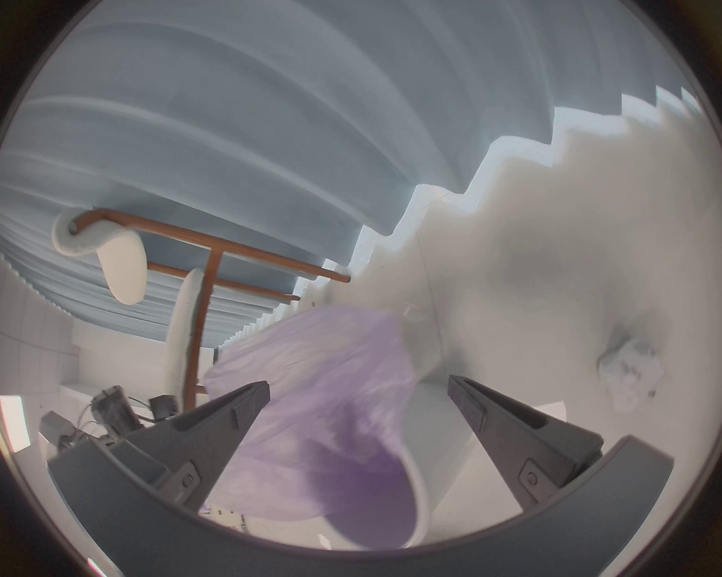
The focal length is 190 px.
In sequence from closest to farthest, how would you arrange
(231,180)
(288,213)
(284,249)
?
1. (231,180)
2. (288,213)
3. (284,249)

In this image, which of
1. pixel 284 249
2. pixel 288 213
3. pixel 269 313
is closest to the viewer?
pixel 288 213

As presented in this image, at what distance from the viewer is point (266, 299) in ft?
2.800

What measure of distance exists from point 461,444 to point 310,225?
23.48 inches

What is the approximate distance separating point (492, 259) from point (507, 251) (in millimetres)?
33

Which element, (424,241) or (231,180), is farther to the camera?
(424,241)

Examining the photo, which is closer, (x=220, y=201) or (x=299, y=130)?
(x=299, y=130)

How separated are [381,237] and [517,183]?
0.385 m

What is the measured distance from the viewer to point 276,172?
299mm

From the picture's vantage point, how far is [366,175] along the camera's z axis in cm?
37.4

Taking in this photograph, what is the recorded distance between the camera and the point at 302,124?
26.3 centimetres

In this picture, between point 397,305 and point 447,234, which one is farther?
point 397,305

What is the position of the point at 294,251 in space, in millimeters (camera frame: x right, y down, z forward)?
(-191, -111, 544)

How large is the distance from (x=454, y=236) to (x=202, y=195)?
0.554m

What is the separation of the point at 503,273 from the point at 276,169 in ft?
1.474

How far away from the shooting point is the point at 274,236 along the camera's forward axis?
0.445 meters

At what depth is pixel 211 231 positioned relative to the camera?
394 mm

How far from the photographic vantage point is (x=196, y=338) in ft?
1.263

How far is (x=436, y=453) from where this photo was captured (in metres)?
0.293

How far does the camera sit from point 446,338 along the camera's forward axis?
1.208 ft

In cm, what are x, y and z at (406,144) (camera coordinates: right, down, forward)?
(8.6, -27.1, 30.8)

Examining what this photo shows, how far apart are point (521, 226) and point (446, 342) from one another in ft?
0.897

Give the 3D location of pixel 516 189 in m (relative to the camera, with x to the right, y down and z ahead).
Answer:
(0.326, -0.208, 0.308)
